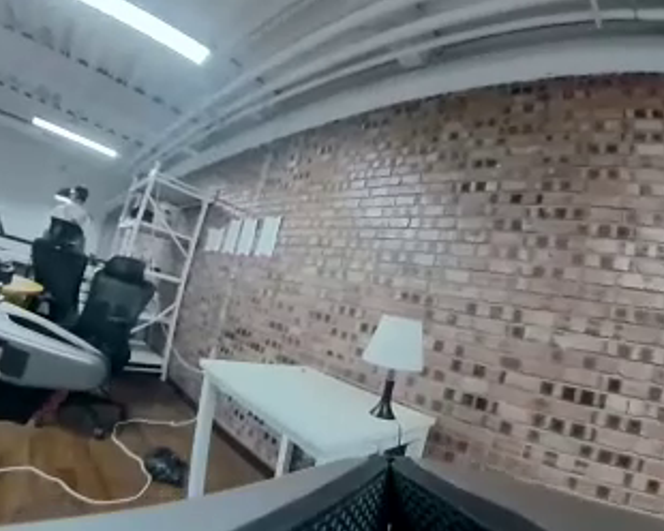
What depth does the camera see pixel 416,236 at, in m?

1.475 m

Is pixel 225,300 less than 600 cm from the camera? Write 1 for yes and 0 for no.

1

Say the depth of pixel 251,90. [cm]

247.1 cm

